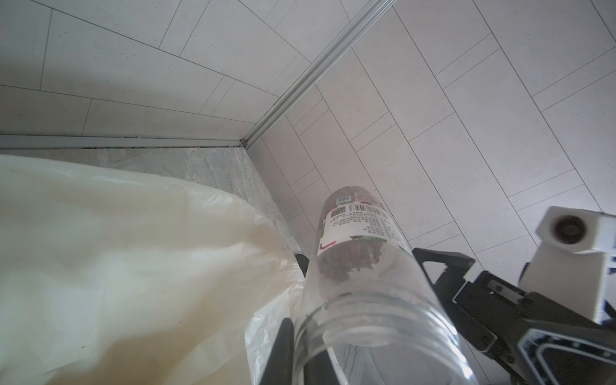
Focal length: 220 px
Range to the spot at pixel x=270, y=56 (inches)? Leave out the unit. 19.4
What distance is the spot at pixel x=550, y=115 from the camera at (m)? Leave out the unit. 0.451
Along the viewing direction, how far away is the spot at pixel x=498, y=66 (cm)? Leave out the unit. 47.0
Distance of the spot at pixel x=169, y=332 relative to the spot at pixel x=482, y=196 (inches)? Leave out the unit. 27.0
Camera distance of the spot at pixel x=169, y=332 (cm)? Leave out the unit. 23.6
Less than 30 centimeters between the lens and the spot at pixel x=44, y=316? yes
